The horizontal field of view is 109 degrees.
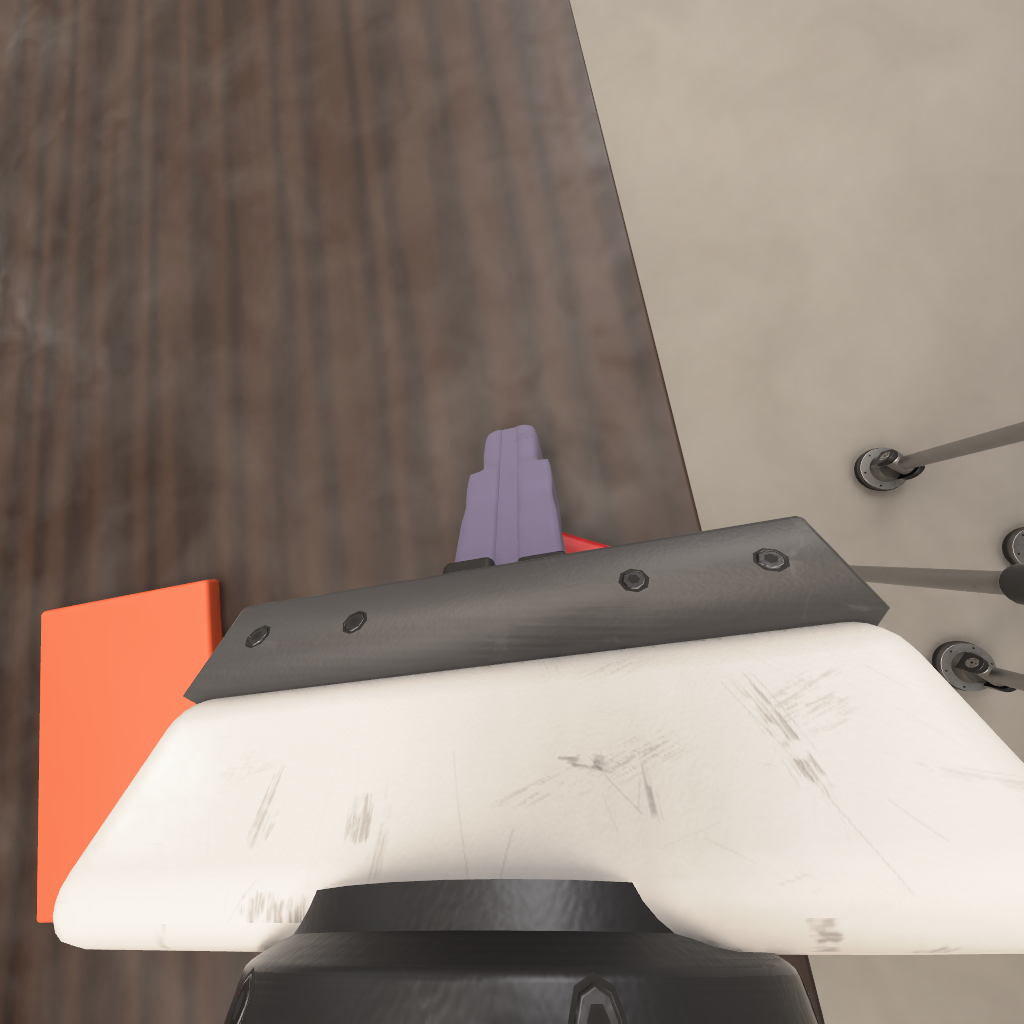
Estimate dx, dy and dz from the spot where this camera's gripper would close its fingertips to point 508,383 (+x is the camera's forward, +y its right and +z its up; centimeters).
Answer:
(1.1, -0.3, 3.1)

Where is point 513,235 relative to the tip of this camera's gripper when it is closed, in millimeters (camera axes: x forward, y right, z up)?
(19, -1, 104)

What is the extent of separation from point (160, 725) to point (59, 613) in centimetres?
8.3

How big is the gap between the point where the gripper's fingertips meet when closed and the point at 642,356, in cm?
6.7

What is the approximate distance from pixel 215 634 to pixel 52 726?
9.6 cm

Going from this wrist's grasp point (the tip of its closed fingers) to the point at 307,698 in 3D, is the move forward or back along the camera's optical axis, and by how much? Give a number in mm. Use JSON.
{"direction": "back", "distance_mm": 94}

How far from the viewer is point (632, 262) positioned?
0.158m

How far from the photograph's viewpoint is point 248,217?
19.9cm

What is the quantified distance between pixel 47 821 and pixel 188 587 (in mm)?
127

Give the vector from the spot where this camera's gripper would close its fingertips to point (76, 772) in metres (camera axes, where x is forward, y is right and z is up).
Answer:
(0.018, -0.205, -0.148)

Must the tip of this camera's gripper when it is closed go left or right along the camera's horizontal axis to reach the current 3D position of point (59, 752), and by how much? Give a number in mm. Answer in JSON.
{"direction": "left", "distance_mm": 216}

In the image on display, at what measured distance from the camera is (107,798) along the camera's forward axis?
0.164 m

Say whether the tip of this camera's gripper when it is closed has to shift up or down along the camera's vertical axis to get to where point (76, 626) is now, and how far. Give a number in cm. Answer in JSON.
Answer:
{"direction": "down", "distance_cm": 8.3}

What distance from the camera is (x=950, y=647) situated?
0.740 m

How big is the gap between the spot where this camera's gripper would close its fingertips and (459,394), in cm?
4.0

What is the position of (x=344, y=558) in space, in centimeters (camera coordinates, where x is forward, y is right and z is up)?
(16.6, -7.7, -2.1)

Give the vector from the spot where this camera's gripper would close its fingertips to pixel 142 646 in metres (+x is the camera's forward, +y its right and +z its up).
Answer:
(0.020, -0.175, -0.090)

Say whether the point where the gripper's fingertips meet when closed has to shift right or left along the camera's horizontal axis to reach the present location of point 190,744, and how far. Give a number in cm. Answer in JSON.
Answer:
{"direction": "left", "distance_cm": 5.0}

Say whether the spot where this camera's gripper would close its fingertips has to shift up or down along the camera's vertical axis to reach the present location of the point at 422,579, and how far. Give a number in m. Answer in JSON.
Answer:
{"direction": "down", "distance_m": 0.040}

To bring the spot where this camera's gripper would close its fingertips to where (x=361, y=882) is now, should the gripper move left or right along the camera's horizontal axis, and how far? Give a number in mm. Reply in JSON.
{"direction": "left", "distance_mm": 17}
